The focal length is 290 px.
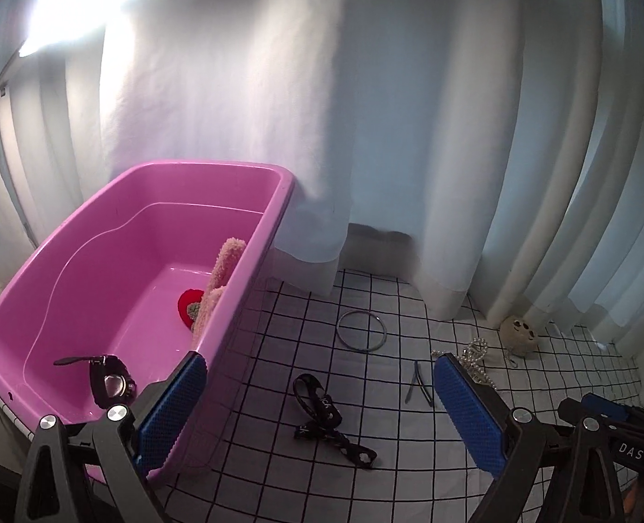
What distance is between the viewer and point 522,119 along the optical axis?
0.947 ft

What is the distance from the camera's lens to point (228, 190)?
1.192ft

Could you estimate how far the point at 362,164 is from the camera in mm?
388

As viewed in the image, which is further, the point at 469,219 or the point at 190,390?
the point at 469,219

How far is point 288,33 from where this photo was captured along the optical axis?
0.222m

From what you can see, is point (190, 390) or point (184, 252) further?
point (184, 252)

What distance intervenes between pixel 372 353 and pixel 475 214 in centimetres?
22.8

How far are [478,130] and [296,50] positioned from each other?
0.207 m

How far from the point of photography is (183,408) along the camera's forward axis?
3.19 inches

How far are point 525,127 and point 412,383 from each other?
0.389 metres

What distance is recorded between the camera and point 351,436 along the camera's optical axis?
28.3cm

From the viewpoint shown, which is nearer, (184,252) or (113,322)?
(113,322)

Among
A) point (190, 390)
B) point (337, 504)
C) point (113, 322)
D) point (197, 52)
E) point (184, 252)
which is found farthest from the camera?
point (184, 252)

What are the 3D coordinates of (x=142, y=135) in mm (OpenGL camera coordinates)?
(-254, 183, -318)

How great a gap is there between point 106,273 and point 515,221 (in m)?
0.581

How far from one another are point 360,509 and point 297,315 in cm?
28.1

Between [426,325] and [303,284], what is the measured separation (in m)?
0.204

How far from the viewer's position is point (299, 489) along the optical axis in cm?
22.9

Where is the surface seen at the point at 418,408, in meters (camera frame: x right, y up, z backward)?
(0.124, -0.186, -0.313)

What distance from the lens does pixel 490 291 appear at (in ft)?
1.366

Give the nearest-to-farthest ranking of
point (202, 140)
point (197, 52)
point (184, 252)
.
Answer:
point (197, 52)
point (202, 140)
point (184, 252)

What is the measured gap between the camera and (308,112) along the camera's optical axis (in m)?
0.269

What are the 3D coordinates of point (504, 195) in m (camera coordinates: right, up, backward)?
(0.279, 0.104, -0.363)
